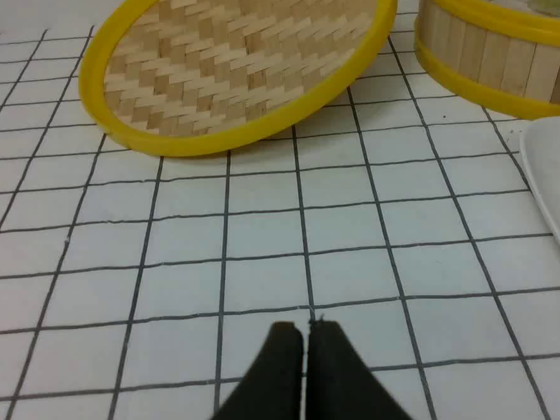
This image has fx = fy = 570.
- the surface at (433, 205) depth (from camera) (centimeters): 34.8
- the surface at (545, 148) depth (from camera) (centimeters): 35.5
- the surface at (8, 236) depth (from camera) (centimeters): 35.3
